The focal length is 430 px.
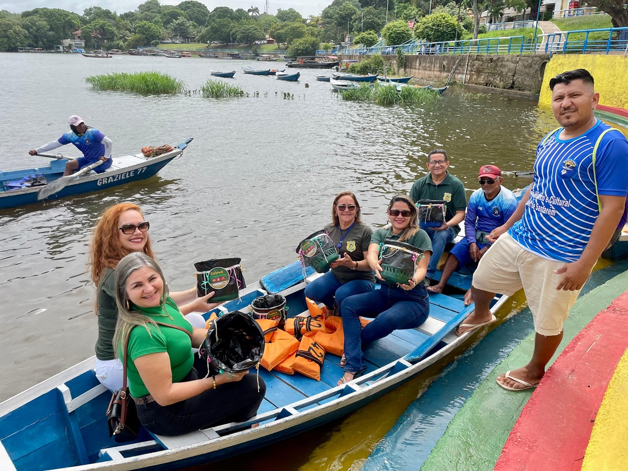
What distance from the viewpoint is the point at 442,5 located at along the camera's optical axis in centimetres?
7044

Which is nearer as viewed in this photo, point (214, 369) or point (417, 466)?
point (214, 369)

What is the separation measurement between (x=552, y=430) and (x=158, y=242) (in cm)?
816

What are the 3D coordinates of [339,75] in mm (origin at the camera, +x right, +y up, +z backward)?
(2754, 16999, -46031)

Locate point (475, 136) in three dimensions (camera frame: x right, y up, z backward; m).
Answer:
(6.96, 4.25, -18.67)

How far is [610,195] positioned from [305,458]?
10.7 ft

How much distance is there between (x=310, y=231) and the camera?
10.0 meters

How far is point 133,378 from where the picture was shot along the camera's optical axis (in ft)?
9.10

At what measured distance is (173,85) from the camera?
30625mm

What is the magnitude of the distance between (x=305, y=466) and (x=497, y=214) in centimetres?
408

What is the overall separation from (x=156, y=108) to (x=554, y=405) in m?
26.7

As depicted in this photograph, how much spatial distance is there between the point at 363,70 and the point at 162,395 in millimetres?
52759

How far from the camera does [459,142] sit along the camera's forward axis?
17766 millimetres

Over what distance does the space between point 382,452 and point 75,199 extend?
1070cm

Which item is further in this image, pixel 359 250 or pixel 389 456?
pixel 359 250

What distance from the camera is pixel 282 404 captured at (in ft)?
12.9

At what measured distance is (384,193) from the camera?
12.3 meters

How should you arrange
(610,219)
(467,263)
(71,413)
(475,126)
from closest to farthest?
1. (610,219)
2. (71,413)
3. (467,263)
4. (475,126)

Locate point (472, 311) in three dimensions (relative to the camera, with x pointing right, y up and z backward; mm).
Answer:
(1696, -810, -4637)

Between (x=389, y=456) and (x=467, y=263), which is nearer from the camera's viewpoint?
(x=389, y=456)

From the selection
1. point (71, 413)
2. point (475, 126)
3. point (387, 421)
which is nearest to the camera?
point (71, 413)

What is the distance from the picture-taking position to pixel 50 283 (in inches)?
303

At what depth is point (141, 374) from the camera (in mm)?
2619
